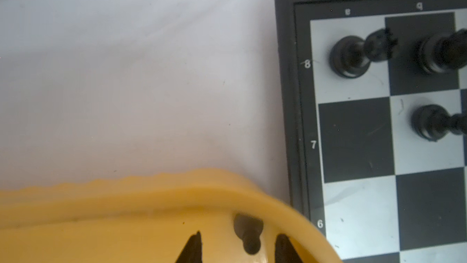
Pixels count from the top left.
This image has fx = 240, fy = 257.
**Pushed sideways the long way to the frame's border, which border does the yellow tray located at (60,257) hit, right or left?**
Right.

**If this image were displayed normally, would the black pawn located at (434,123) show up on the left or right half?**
Right.

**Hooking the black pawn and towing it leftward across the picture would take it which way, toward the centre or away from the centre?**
Toward the centre.

